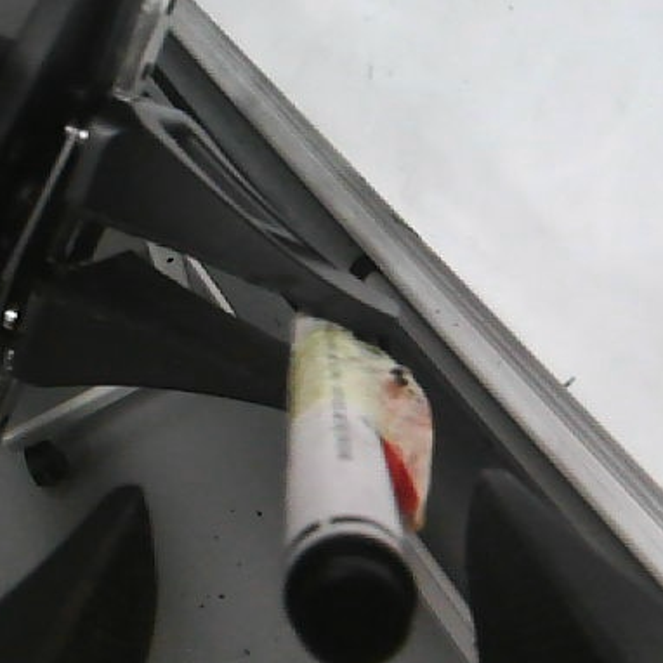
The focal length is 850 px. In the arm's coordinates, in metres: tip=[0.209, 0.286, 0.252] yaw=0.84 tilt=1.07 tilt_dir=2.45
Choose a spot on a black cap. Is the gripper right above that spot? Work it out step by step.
Black cap: at (347, 606)
Going straight down, the gripper lands at: (317, 542)
Gap right in the image ≈ 0.004 m
Gap up in the image ≈ -0.017 m
Image right, in the arm's axes = (cos(yaw), sin(yaw)) = (cos(0.84), sin(0.84)) = (0.667, 0.745)
Image up, in the arm's axes = (-sin(yaw), cos(yaw)) = (-0.745, 0.667)
Move = gap right × image right + gap up × image up = 0.004 × (0.667, 0.745) + (-0.017) × (-0.745, 0.667) = (0.015, -0.008) m
New position = tip + move = (0.209, 0.286) + (0.015, -0.008) = (0.224, 0.278) m
Length of the move = √(0.015² + (-0.008)²) = 0.017 m
Lined up (within 0.02 m)? 0.017 < 0.02, so yes
